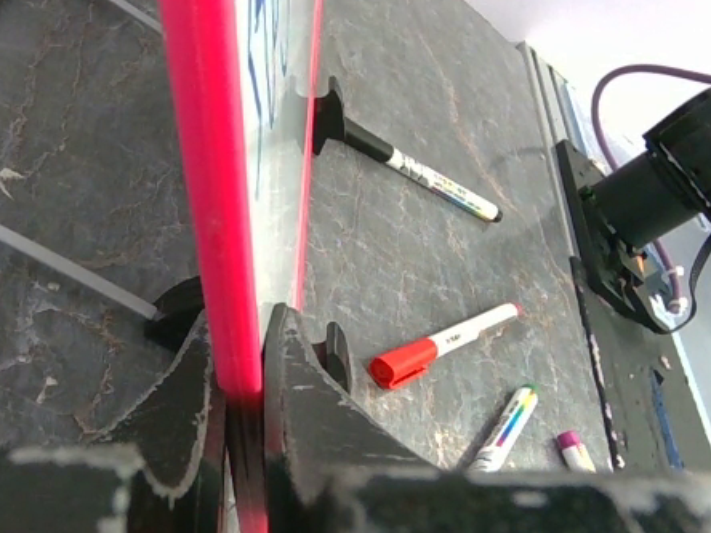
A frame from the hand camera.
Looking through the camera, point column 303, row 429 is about 8cm away.
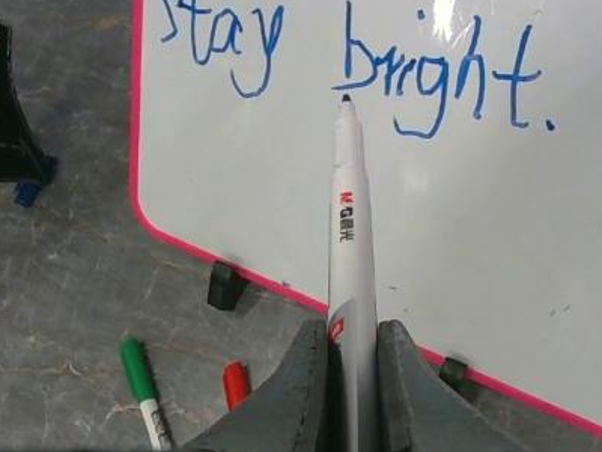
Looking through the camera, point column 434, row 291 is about 34cm away.
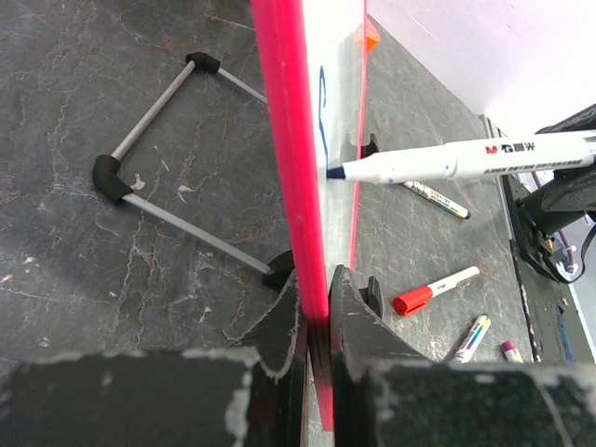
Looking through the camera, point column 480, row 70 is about 72cm away.
